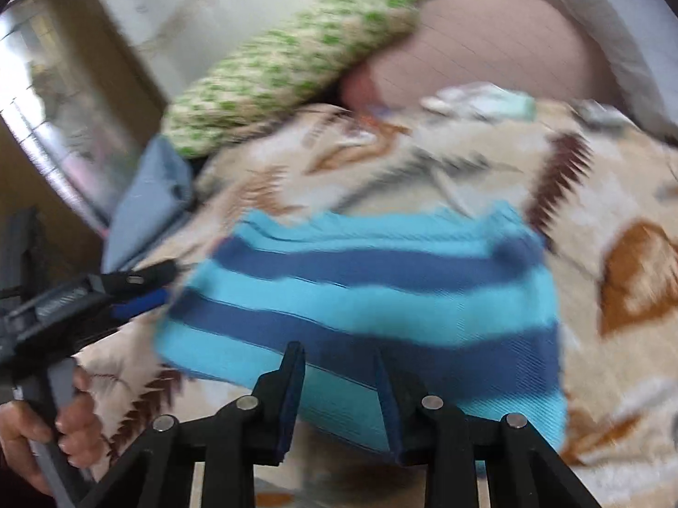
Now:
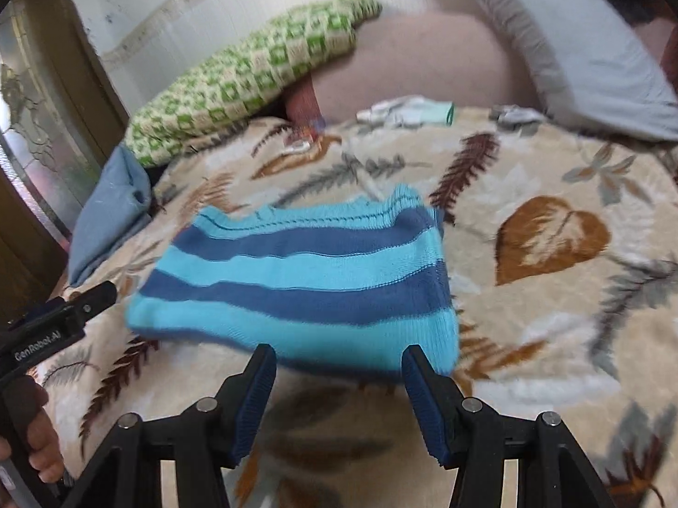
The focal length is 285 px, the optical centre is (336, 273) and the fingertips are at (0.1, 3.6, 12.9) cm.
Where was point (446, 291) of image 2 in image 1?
[556, 354]
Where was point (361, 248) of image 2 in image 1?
[450, 286]
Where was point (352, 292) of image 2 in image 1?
[440, 346]
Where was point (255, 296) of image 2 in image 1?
[312, 337]
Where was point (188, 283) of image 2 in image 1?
[229, 307]
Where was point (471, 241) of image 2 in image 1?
[571, 276]
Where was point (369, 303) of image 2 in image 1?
[461, 362]
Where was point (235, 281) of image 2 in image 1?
[288, 312]
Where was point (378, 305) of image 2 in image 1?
[473, 366]
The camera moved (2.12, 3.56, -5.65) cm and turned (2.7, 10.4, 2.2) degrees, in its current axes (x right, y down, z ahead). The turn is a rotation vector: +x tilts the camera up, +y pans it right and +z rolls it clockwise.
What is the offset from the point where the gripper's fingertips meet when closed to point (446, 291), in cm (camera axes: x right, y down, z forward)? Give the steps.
Match in image 1: (556, 354)
Lens distortion: too large to triangulate
Depth by eye ≈ 17.8 cm
Right of the camera ≈ 7.3 cm
Down from the camera ≈ 1.2 cm
From the fingertips = (right, down, depth) − fingertips = (7.3, 1.2, 17.8) − (0.1, 3.6, 12.9) = (7.2, -2.4, 4.9) cm
Between the fingers? no
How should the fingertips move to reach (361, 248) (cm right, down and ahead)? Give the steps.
Match in image 1: (450, 286)
Lens distortion: small
Without the rotation = (450, 286) rotated by (-2.7, -10.4, -2.2) degrees = (394, 295)
Shift in y = 295 − 248 = 47 px
Pixels from centre = 295 − 273 = 22 px
Depth = (focal length × move down − pixels from centre × move ahead) ÷ shift = (285 × 3.56 − 22 × (-5.65)) ÷ 47 = (1014.6 − (-124.3)) ÷ 47 = 1138.9 ÷ 47 = 24.2 cm
Right of the camera = (x − centre x) × depth ÷ focal length = (361 − 336) × 24.2 ÷ 285 = 2.1 cm
Down from the camera = (y − centre y) × depth ÷ focal length = (248 − 273) × 24.2 ÷ 285 = -2.1 cm
From the fingertips = (right, down, depth) − fingertips = (2.1, -2.1, 24.2) − (0.1, 3.6, 12.9) = (2.0, -5.7, 11.3) cm
Between the fingers? no
